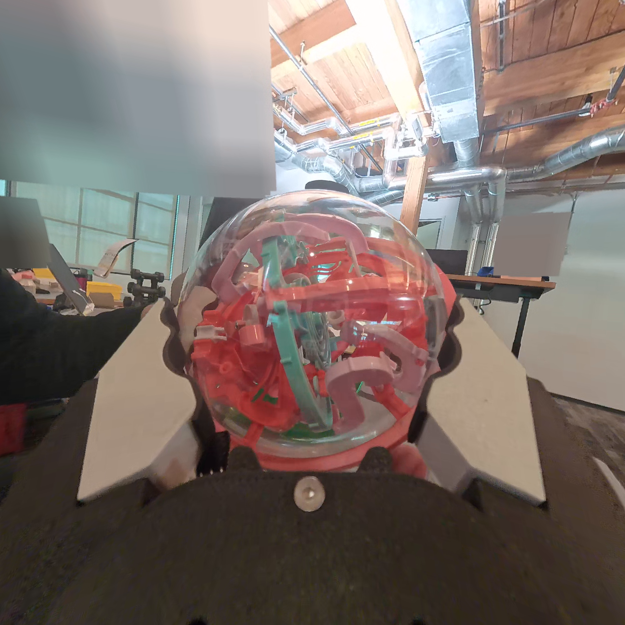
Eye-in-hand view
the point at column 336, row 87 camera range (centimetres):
318.8
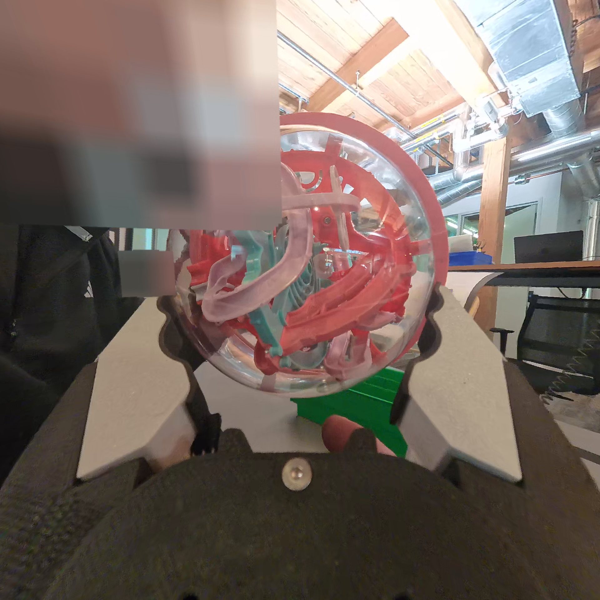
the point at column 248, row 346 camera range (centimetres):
12.0
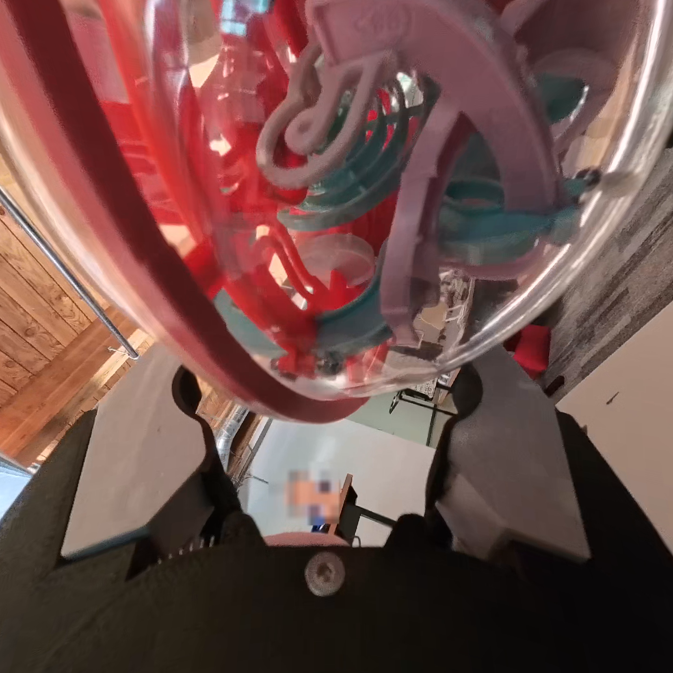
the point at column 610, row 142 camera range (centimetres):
6.5
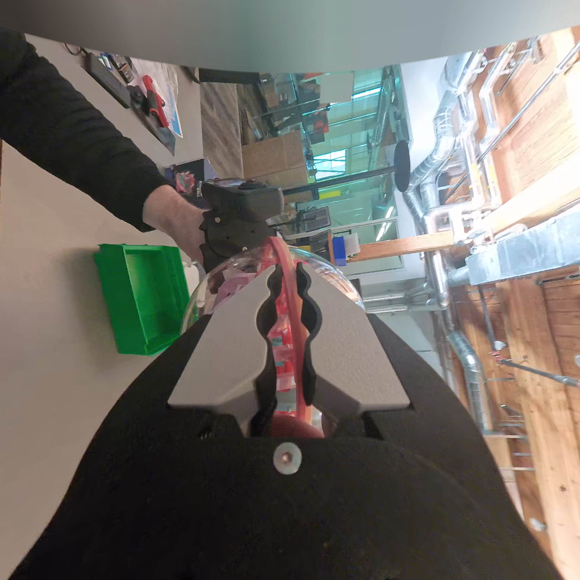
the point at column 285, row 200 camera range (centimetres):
399.1
